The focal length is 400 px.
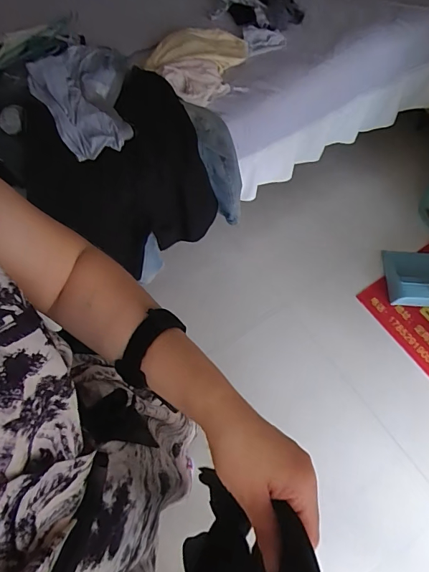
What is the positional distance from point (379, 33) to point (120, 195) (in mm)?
936

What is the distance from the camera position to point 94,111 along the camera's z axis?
97.5 centimetres

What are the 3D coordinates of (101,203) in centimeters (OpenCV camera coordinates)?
(-30.9, -22.7, 109.2)

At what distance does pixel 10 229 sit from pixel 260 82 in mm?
959

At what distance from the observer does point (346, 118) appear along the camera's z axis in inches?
56.05

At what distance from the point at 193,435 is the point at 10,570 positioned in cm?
78.2

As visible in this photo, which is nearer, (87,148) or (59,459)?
(59,459)

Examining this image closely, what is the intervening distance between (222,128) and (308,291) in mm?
760

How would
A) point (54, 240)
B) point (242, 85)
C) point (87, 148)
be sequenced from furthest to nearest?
point (242, 85), point (87, 148), point (54, 240)

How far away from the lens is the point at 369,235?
1.614 m

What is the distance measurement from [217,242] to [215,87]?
2.163 feet

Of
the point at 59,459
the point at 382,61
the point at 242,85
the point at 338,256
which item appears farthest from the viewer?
the point at 338,256

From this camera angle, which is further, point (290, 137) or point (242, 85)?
point (290, 137)

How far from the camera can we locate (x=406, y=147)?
5.396 ft

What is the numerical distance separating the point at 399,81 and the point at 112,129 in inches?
43.55

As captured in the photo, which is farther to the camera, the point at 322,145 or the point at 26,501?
the point at 322,145

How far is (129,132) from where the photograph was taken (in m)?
0.973

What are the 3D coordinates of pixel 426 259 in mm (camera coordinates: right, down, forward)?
(797, -98, 1502)

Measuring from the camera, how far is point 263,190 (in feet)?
5.571

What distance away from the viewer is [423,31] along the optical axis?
4.143 ft

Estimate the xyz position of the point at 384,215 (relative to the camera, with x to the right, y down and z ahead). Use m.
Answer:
(0.695, -0.289, 1.635)

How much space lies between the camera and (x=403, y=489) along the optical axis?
1299 mm

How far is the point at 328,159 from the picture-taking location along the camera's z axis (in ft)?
5.227
